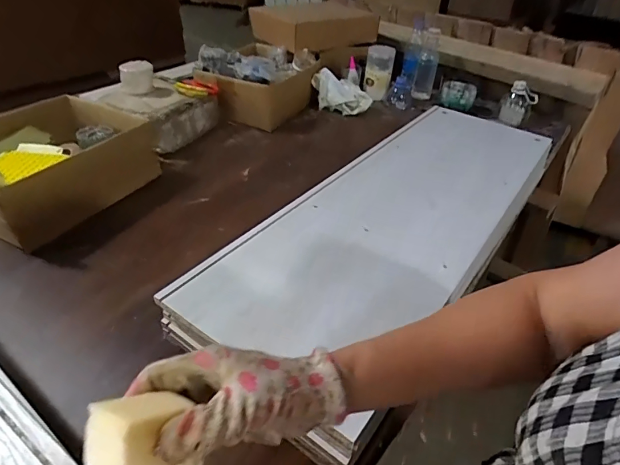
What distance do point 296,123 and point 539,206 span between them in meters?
0.866

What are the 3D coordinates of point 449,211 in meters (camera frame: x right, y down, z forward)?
(0.333, -0.051, 1.004)

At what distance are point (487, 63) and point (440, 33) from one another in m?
0.164

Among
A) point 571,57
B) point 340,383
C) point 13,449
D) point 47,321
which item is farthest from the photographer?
point 571,57

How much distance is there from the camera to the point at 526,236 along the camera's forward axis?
1.577 metres

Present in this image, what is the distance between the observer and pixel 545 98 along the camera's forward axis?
3.645 feet

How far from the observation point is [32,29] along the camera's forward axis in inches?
61.34

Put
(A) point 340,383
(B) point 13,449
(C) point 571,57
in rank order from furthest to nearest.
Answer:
(C) point 571,57
(B) point 13,449
(A) point 340,383

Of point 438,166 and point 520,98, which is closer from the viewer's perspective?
point 438,166

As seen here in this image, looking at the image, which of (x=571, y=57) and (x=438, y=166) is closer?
(x=438, y=166)

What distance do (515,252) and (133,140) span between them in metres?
1.471

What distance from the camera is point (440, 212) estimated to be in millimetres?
998

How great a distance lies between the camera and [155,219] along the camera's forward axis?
0.728 m

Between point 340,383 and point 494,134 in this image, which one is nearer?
point 340,383

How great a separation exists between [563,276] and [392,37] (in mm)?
1268

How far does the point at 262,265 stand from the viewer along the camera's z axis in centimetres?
56.2

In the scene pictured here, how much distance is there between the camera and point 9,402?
34.5 centimetres

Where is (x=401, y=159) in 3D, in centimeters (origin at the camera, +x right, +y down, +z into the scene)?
(19.1, -15.2, 87.9)

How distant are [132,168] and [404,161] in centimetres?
56.2

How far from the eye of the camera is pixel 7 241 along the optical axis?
0.698 m

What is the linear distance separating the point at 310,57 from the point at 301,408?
1165 millimetres

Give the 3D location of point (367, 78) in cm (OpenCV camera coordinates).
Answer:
(17.4, -46.8, 127.0)

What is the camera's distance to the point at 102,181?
0.799 meters
